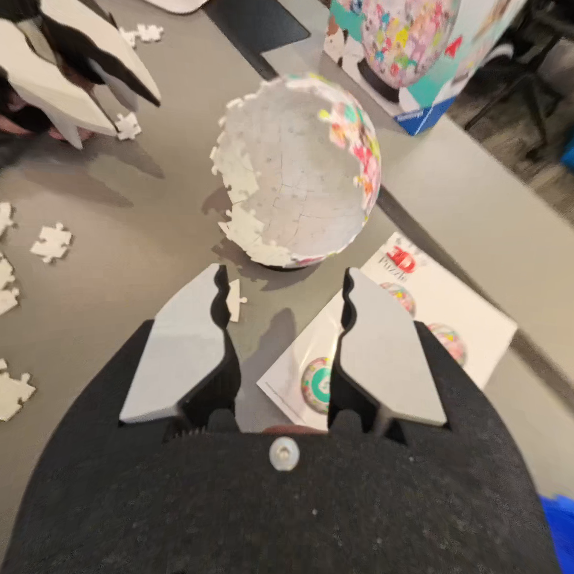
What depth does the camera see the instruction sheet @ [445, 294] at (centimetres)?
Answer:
Its depth is about 24.3 cm.
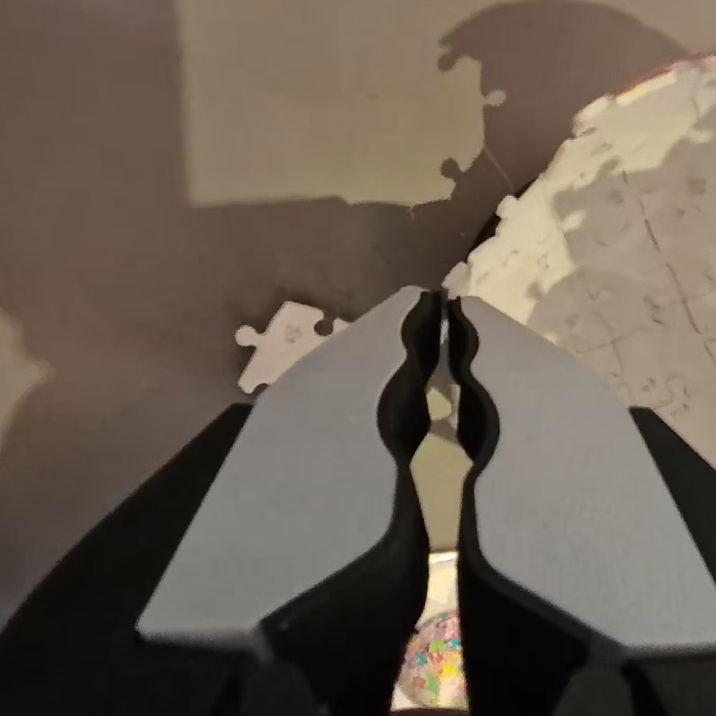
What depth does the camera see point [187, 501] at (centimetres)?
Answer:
Its depth is about 8.2 cm.
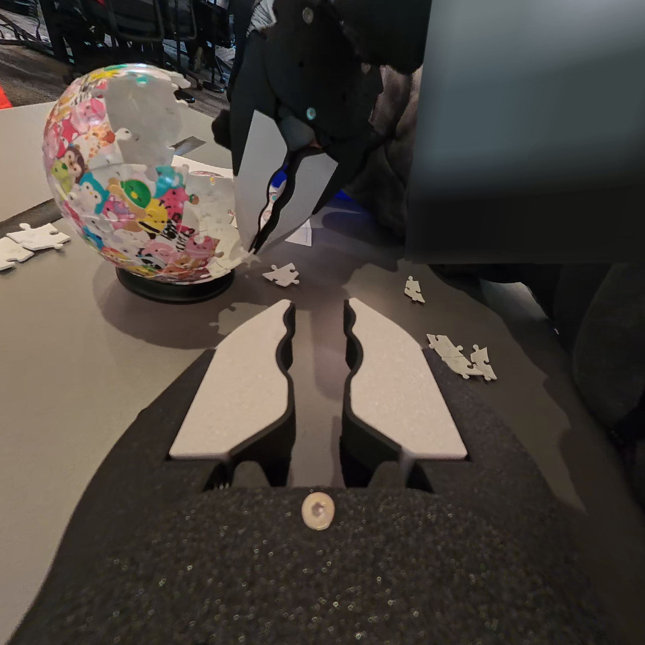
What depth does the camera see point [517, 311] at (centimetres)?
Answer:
Its depth is about 38.7 cm.
